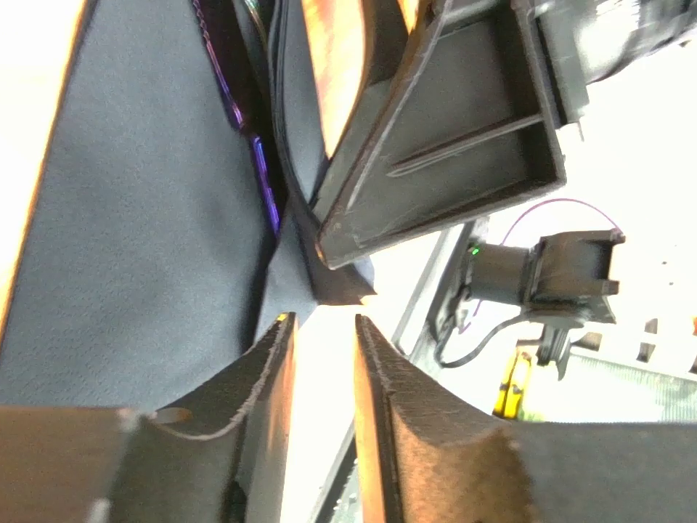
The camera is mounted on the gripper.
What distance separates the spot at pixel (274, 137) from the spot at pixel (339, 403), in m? I get 0.178 m.
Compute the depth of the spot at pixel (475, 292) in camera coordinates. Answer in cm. The depth is 49.3 cm.
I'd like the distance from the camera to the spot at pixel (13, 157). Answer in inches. The depth is 4.2 in.
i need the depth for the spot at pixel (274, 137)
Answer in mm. About 192 mm.
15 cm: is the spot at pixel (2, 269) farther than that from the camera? Nope.
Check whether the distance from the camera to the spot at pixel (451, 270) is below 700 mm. Yep.
